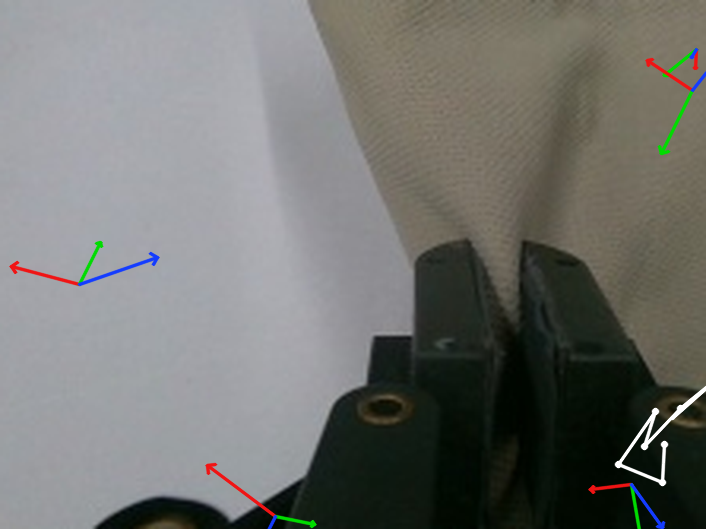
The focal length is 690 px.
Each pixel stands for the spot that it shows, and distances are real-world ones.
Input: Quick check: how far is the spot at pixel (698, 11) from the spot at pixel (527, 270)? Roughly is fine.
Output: ~11 centimetres
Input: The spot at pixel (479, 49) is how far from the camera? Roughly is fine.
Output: ~13 centimetres
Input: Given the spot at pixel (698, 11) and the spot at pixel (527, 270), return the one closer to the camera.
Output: the spot at pixel (527, 270)
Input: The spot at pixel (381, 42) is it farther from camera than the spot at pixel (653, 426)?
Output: yes
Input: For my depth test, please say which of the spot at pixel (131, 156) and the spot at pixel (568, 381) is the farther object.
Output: the spot at pixel (131, 156)
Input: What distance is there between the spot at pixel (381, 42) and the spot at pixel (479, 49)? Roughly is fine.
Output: ~2 centimetres
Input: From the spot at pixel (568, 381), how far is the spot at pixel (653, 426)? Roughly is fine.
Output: ~1 centimetre
